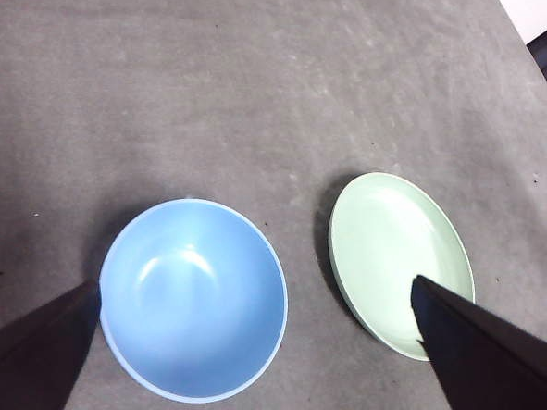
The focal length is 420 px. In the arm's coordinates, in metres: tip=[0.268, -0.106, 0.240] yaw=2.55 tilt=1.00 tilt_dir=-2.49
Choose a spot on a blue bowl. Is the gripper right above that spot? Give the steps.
Blue bowl: pixel (193, 312)
Spot straight below the gripper: (133, 374)
Gap right in the picture ≈ 0.049 m
Gap up in the picture ≈ 0.053 m
Picture right, in the arm's axes = (cos(yaw), sin(yaw)) = (cos(2.55), sin(2.55)) = (-0.830, 0.558)
Picture up, in the arm's axes = (-sin(yaw), cos(yaw)) = (-0.558, -0.830)
Move = gap right * picture right + gap up * picture up = 0.049 * (-0.830, 0.558) + 0.053 * (-0.558, -0.830) = (-0.070, -0.017) m
New position = tip + move = (0.268, -0.106) + (-0.070, -0.017) = (0.198, -0.123) m
Distance to move = sqrt((-0.070)^2 + (-0.017)^2) = 0.072 m
Lined up (within 0.02 m)? 0.072 >= 0.02, so no
